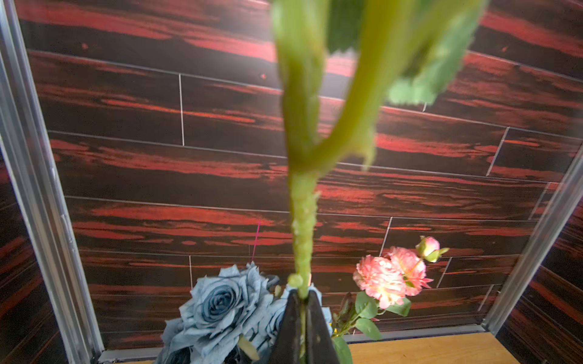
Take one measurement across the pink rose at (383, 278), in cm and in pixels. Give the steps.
Physical span ~ 6.3 cm
Edges: (368, 295), (397, 265)
Apparent span = sqrt((397 - 368)**2 + (295 - 265)**2) = 42 px
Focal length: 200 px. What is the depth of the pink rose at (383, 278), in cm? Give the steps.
Depth = focal length * physical span / apparent span = 200 * 6.3 / 42 = 30.0 cm
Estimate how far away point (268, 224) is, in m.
0.446
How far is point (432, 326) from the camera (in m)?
0.676
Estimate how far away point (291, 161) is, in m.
0.086
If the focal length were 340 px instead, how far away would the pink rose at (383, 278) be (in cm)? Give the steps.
Depth = focal length * physical span / apparent span = 340 * 6.3 / 42 = 51.0 cm
